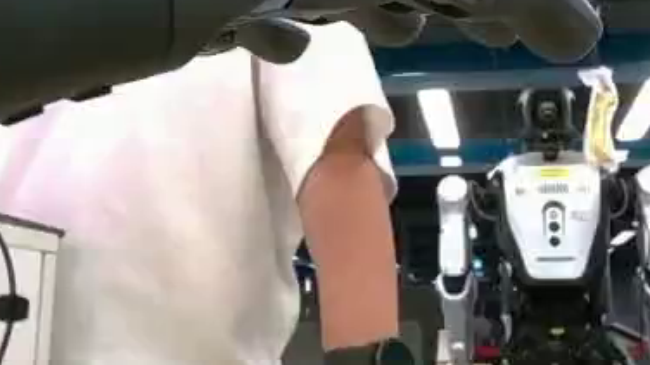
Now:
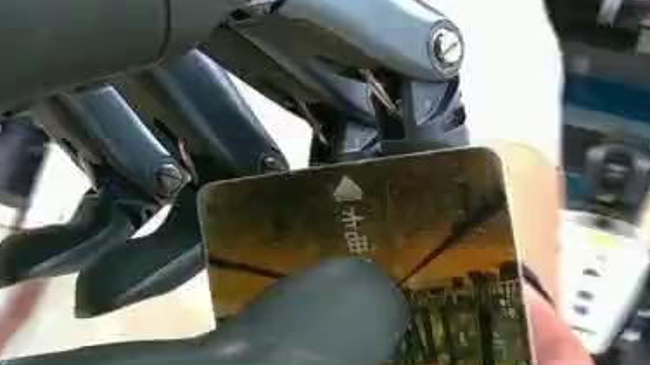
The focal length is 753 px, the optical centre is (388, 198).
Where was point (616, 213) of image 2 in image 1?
[561, 145]
